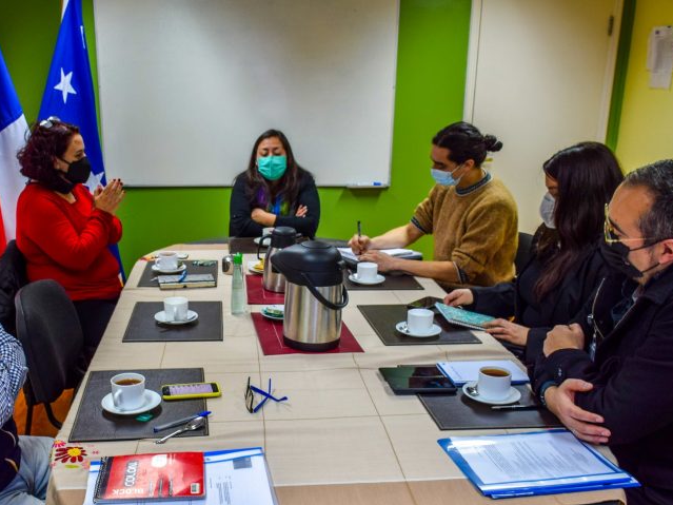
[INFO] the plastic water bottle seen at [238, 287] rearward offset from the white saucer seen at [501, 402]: 78 cm
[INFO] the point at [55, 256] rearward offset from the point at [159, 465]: 159 cm
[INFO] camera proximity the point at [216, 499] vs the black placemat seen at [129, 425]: the point at [216, 499]
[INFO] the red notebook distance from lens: 197 cm
